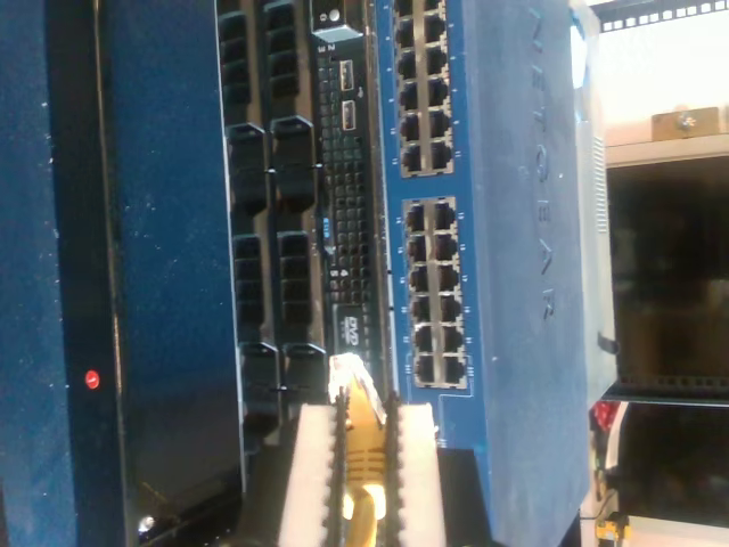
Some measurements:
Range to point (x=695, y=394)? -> 36.7 inches
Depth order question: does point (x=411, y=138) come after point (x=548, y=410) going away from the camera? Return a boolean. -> False
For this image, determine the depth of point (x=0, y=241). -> 15.5 inches
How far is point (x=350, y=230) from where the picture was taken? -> 13.0 inches
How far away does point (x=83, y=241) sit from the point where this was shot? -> 16.6 inches
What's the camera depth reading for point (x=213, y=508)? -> 19.5 inches
